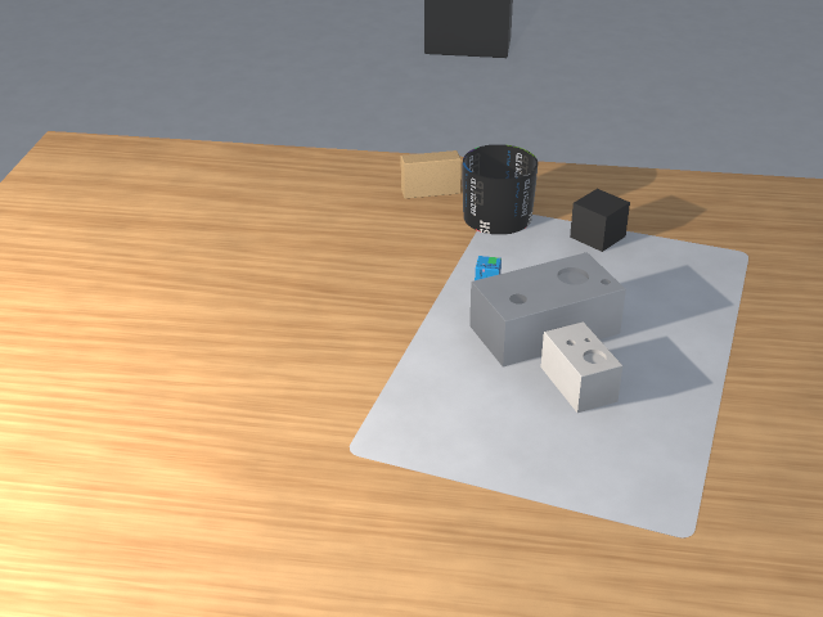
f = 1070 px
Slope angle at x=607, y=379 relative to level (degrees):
90°
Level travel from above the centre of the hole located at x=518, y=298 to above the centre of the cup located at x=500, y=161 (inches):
9.0 inches
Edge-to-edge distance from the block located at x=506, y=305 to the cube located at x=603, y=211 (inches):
3.3 inches
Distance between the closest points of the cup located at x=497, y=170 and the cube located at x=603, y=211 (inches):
1.8 inches
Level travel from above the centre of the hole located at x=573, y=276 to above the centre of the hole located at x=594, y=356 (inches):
4.2 inches
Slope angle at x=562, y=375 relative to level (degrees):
90°
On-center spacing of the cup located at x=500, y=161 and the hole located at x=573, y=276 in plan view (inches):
7.9 inches
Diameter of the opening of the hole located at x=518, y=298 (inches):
0.6 inches
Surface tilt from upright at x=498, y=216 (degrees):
3°
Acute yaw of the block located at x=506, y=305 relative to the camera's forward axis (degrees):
67°
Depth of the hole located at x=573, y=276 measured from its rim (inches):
0.2 inches
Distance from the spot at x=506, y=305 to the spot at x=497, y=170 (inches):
10.9 inches
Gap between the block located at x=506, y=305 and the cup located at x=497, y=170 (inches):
5.1 inches
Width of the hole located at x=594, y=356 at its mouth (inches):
0.8 inches
